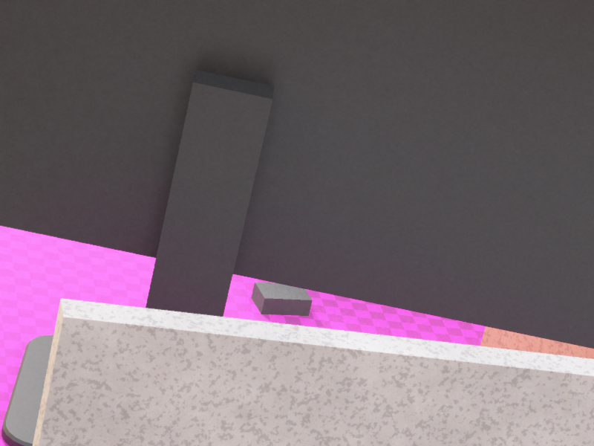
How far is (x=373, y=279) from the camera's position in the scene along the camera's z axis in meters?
1.513

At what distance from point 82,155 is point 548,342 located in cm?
39.1

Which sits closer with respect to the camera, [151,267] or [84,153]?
[84,153]

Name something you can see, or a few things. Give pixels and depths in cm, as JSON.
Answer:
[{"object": "block", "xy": [281, 299], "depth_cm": 176.3}]

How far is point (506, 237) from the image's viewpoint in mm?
1497

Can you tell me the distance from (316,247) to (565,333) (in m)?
0.192

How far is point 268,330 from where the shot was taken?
3.668ft

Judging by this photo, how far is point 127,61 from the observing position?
57.06 inches

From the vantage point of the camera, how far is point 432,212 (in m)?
1.490

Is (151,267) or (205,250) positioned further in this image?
(151,267)

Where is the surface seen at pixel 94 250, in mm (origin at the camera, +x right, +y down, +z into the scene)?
(-173, 24, 1803)

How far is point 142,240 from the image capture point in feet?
4.936

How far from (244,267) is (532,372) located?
1.328ft

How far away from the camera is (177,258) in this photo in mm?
1480

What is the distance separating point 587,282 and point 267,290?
1.151 ft

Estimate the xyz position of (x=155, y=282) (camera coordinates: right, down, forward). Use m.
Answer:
(-0.100, 0.042, 1.488)

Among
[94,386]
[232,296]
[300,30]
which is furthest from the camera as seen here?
[232,296]

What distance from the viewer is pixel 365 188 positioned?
1.484 m
